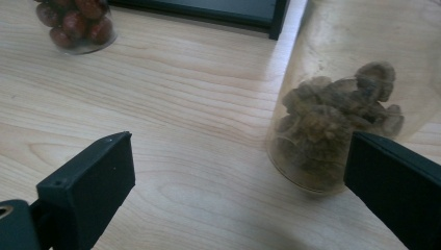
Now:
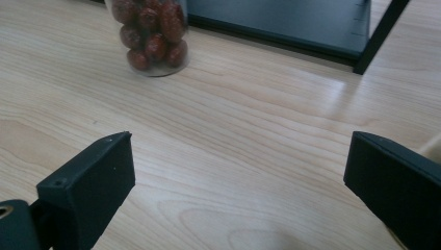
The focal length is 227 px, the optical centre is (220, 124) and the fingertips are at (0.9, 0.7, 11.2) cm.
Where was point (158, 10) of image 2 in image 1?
out of view
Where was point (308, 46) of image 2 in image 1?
[227, 17]
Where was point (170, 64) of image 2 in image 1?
[93, 41]
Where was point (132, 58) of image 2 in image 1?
[53, 37]
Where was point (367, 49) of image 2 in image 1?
[276, 16]
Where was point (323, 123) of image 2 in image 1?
[236, 82]
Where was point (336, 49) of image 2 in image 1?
[251, 18]
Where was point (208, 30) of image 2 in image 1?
[133, 9]
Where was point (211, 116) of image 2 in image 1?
[129, 83]
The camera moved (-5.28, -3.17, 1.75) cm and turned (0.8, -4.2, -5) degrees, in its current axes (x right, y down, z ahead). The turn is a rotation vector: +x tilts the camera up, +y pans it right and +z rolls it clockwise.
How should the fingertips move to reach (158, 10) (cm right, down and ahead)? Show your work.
Match in image 1: out of view, so can't triangulate
Depth by eye ≈ 18.0 cm
Right of the camera = (x − centre x) × depth ÷ focal length = (158 − 220) × 18.0 ÷ 227 = -4.9 cm
Down from the camera = (y − centre y) × depth ÷ focal length = (10 − 124) × 18.0 ÷ 227 = -9.0 cm
From the fingertips = (right, down, depth) − fingertips = (-4.9, -9.0, 18.0) − (0.9, 0.7, 11.2) = (-5.8, -9.7, 6.8) cm
Between the fingers? no
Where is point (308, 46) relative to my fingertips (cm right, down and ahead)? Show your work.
Match in image 1: (227, 17)
Lens distortion: small
With the camera's turn undone = (227, 17) rotated by (-0.8, 4.2, 5) degrees = (253, 22)
Disparity in x = 253 − 308 = -55 px
Pixels from centre = 253 − 220 = 33 px
Depth = (focal length × move right − pixels from centre × move ahead) ÷ disparity = (227 × (-5.28) − 33 × 1.75) ÷ (-55) = (-1198.56 − 57.75) ÷ (-55) = -1256.31 ÷ (-55) = 22.8 cm
Right of the camera ≈ 9.0 cm
Down from the camera ≈ -8.0 cm
From the fingertips = (right, down, depth) − fingertips = (9.0, -8.0, 22.8) − (0.9, 0.7, 11.2) = (8.1, -8.7, 11.6) cm
Between the fingers? no
